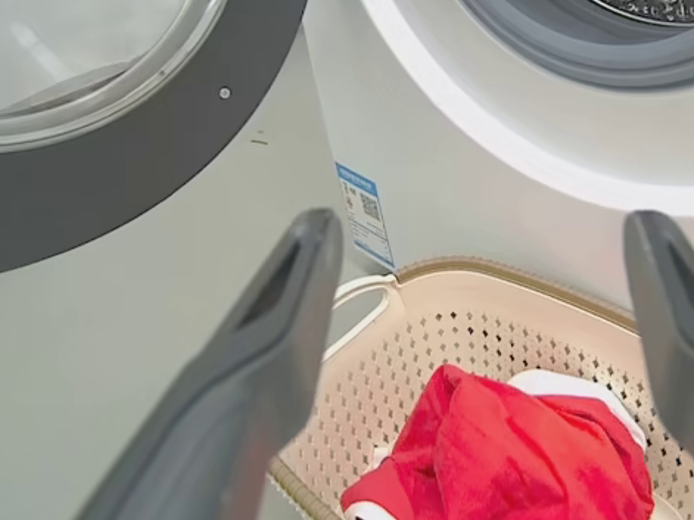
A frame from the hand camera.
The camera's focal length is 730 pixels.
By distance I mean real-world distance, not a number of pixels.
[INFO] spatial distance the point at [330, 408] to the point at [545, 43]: 30 cm
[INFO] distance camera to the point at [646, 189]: 44 cm
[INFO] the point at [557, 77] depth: 46 cm
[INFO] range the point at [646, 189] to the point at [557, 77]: 9 cm
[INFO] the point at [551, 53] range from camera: 45 cm
